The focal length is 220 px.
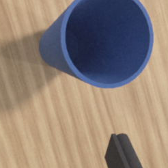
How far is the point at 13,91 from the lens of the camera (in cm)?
22.5

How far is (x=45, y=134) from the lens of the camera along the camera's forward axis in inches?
9.66

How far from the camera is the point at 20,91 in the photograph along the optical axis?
0.229 m

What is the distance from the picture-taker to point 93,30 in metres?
0.213

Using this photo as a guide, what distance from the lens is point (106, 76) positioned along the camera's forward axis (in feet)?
0.570

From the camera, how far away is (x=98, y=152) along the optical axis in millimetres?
275

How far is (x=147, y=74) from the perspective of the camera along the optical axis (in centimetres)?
29.4

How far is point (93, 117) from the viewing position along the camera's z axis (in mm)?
268
